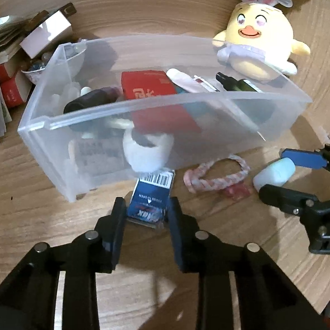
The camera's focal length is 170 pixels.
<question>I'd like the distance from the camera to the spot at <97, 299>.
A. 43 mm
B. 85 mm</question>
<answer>B.</answer>
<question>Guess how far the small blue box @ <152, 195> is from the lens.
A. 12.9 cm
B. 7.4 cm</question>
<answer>A.</answer>
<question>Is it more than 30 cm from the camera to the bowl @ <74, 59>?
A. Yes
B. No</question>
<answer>B.</answer>
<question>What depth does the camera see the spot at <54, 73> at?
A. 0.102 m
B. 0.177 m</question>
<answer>A.</answer>
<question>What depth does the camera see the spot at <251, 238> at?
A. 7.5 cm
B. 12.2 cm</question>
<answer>B.</answer>
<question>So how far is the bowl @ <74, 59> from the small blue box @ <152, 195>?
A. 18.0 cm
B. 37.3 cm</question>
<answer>A.</answer>
